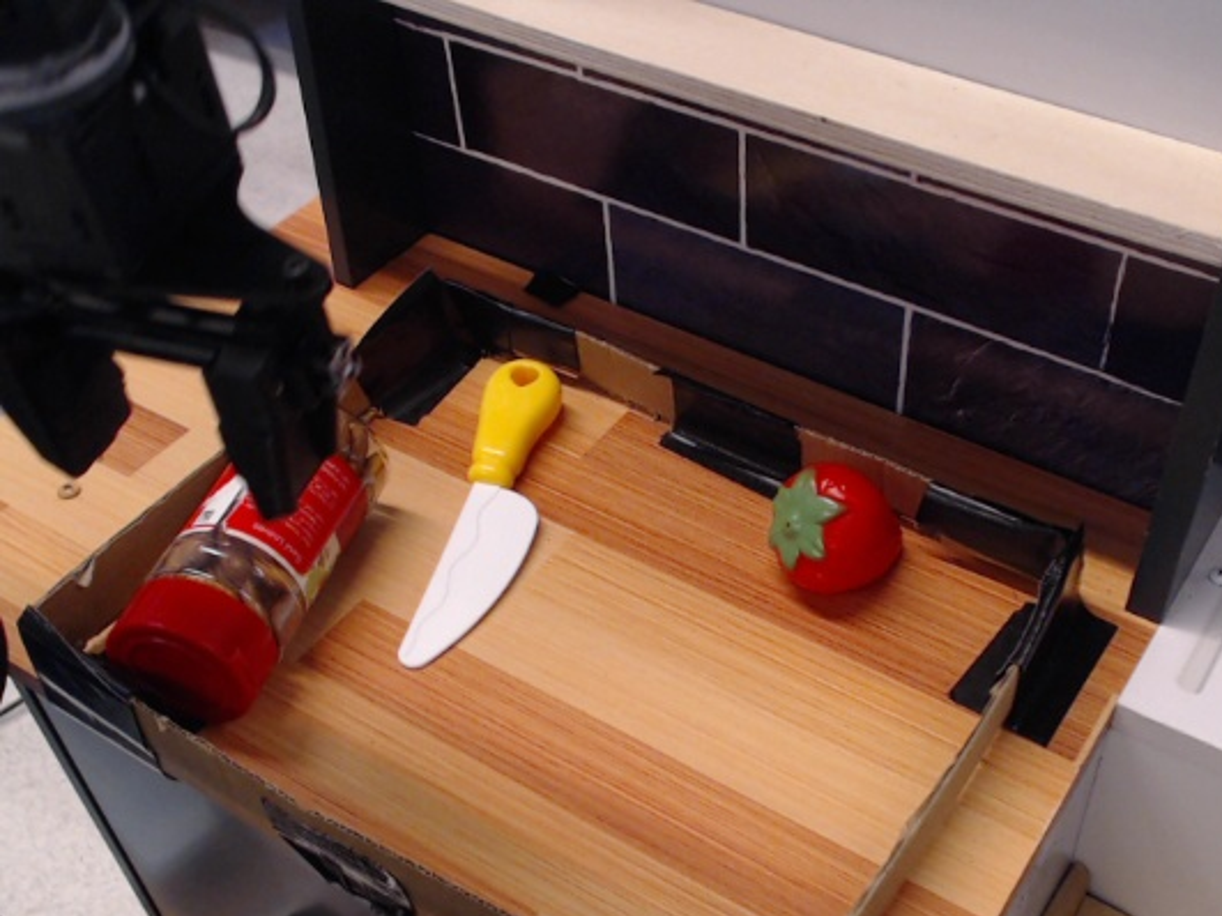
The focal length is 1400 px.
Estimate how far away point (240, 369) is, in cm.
29.1
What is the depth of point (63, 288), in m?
0.287
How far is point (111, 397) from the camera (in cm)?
34.7
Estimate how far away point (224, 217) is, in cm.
29.9
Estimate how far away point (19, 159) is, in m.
0.267
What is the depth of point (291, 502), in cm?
32.4
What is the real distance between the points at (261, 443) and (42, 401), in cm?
6.0
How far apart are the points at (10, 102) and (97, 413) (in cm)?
10.9
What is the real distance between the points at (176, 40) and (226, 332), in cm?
5.9
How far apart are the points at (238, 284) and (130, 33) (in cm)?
5.0
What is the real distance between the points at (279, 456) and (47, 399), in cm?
6.2
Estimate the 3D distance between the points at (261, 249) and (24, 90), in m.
0.054
